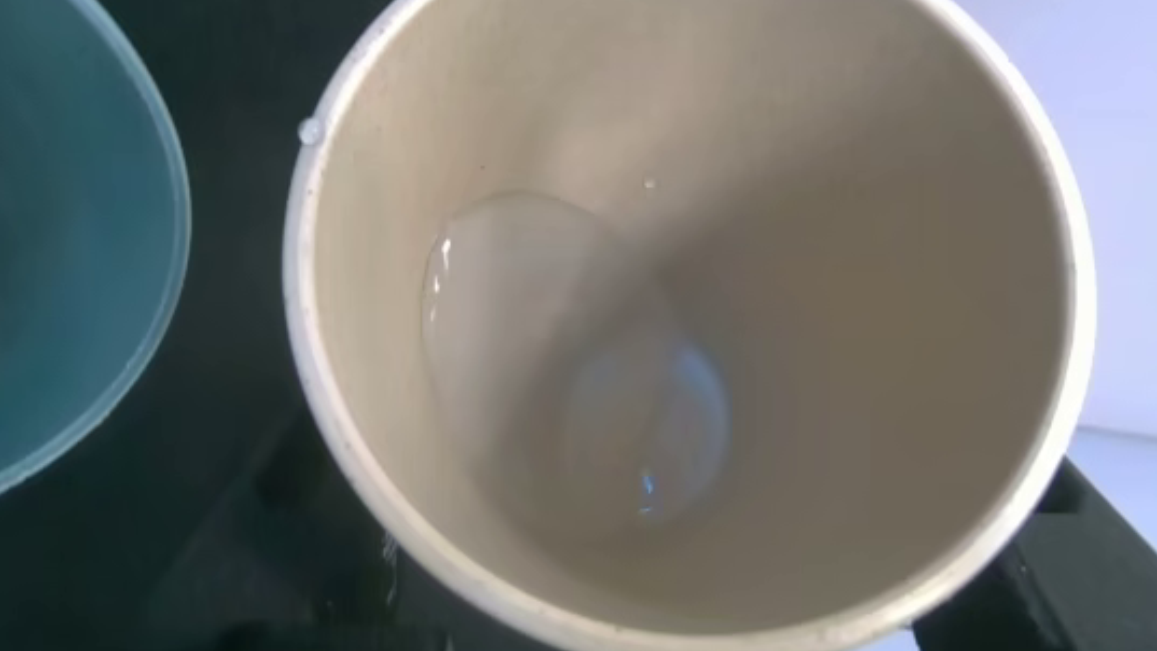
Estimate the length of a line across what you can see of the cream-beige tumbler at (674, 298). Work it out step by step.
Physical span ≈ 7.7 cm
Edge pixels: (287, 298), (1093, 298)
Span in pixels = 1093 − 287 = 806 px
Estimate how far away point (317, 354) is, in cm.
6.2
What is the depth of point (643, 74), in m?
0.101
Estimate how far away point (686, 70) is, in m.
0.100
